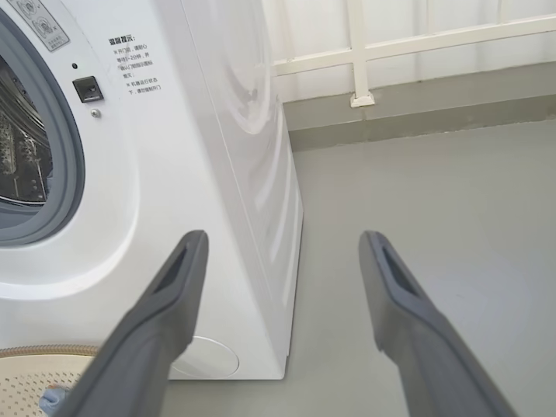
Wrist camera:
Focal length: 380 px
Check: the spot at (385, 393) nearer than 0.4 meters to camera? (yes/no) no
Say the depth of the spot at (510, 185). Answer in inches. The depth is 31.2 inches.
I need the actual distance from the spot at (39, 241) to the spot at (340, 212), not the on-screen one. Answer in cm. About 58.2 centimeters, straight-line.
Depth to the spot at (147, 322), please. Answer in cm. Approximately 7.5 centimeters.
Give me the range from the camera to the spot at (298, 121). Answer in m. 1.110 meters.
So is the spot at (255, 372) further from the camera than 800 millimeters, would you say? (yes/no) no
